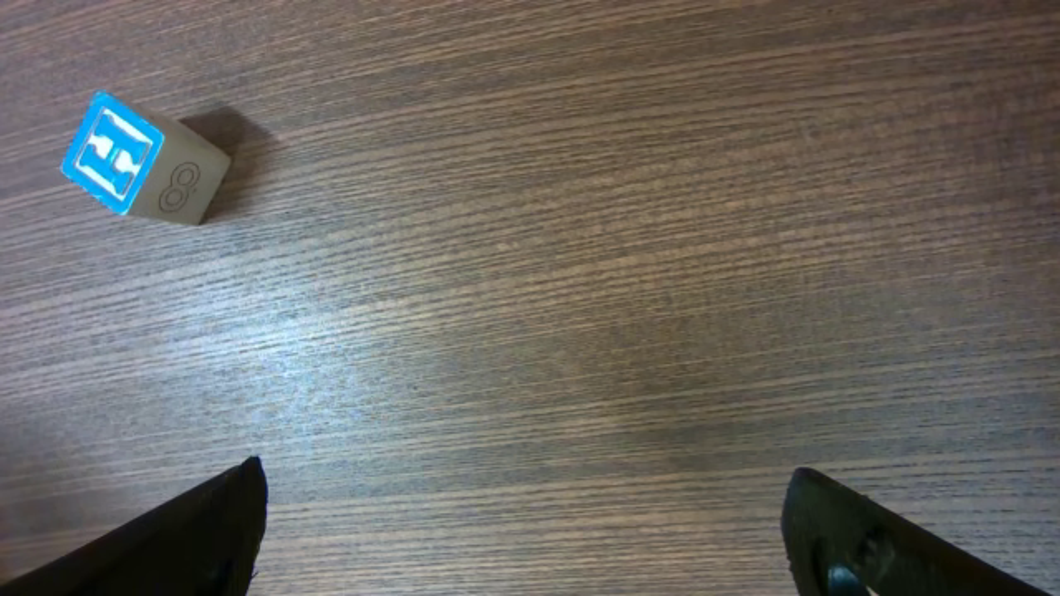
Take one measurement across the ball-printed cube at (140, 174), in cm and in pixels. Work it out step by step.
Actual size ≈ 3.4 cm
Edges: (122, 213), (167, 118)
Size in pixels = √((167 − 122)² + (213 − 118)²) = 105 px
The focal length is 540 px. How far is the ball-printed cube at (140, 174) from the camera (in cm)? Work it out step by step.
Distance = focal length × actual size ÷ size in pixels = 540 × 3.4 ÷ 105 = 17.5 cm
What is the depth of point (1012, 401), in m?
0.155
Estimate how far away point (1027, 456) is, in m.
0.154
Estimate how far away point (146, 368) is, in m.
0.205
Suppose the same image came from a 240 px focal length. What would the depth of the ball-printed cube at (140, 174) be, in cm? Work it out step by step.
Distance = focal length × actual size ÷ size in pixels = 240 × 3.4 ÷ 105 = 7.8 cm
